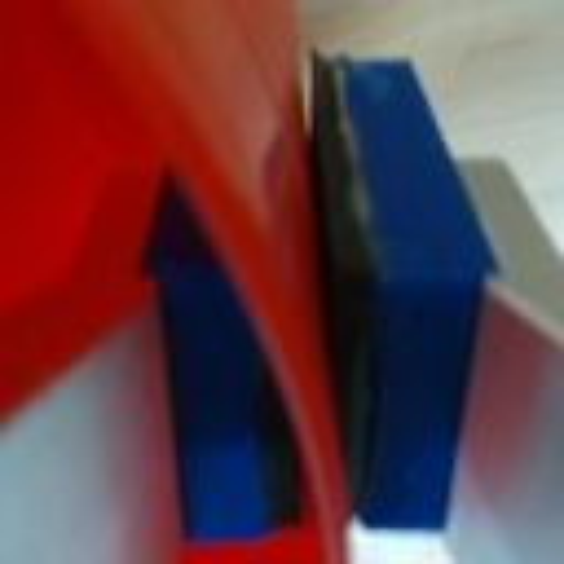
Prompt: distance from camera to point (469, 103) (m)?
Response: about 0.127m

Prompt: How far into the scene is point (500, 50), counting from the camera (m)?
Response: about 0.122m

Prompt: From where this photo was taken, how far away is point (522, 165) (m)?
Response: about 0.133m

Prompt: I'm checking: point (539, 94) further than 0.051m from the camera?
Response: yes

